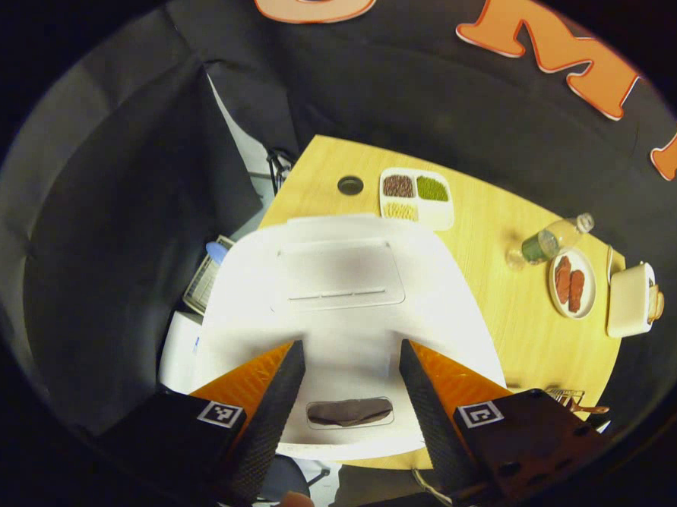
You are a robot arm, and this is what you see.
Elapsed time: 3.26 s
Could you estimate how far pixel 482,396 is from the camera? Reply in plain English. Answer: Its depth is about 0.073 m.
I'd like the distance from the camera to pixel 479,402. Reply in plain English. Answer: Maybe 0.069 m.
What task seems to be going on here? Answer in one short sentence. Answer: A gripper seems to be handling a large white object over a table set with food items.
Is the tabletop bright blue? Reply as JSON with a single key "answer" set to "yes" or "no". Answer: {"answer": "no"}
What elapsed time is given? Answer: 3.26 s
For this image, determine the depth of pixel 555,240. Reply in plain English. Answer: I'd say 0.279 m.
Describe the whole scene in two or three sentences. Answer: A gripper with black and orange fingers is positioned at a large white object above a light wooden table. On the table are a divided white dish with three small foods, a clear bottle with a green label, a plate of reddish-brown food and a white appliance that looks like a toaster. Dark fabric with large orange letters surrounds the table.
Can you tell how far the spot at 349,309 is from the camera? Reply in plain English. Answer: I'd estimate 0.192 m.
